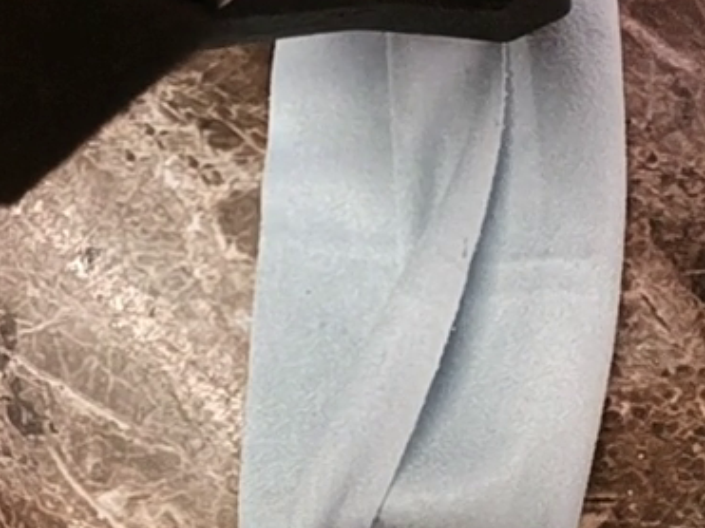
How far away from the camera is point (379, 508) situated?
0.11 meters

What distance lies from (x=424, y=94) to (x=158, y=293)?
62 mm

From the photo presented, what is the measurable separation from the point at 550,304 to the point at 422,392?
27 millimetres

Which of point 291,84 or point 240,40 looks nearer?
point 240,40

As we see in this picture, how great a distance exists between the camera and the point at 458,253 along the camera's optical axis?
0.369 ft

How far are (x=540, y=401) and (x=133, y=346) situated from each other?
7.7cm

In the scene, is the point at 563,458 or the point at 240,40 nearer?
the point at 240,40

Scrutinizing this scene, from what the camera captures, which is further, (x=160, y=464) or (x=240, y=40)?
(x=160, y=464)

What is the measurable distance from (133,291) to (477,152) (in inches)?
2.75

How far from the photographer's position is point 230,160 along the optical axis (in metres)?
0.12

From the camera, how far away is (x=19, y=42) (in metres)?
0.03

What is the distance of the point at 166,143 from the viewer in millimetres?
121

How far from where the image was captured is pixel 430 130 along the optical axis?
114 millimetres

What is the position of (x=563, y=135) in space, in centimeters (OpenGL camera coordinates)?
(3.8, 2.3, -11.2)

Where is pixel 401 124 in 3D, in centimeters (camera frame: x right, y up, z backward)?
(0.9, 2.5, -11.5)

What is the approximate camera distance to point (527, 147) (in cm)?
11.2

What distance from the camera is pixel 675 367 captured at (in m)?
0.11

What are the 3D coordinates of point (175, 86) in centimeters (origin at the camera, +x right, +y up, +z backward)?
(-3.4, 3.5, -12.1)

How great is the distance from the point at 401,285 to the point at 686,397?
59 millimetres

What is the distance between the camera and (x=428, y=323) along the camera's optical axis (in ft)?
0.37

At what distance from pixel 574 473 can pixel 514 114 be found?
6.6cm
